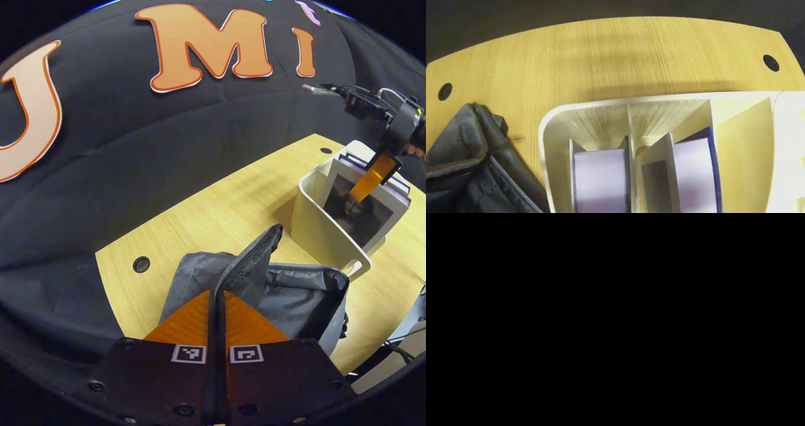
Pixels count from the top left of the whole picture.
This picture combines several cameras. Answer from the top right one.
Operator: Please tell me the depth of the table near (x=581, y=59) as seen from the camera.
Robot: Its depth is about 42.4 centimetres.
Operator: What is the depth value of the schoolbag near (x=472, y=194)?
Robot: The schoolbag near (x=472, y=194) sits about 28.3 centimetres away.
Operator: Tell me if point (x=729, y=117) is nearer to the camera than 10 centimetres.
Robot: no
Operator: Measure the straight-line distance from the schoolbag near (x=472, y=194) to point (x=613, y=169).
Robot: They're about 34.6 centimetres apart.
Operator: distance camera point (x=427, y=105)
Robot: 42.1 centimetres or so.
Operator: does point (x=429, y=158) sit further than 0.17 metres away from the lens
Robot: yes
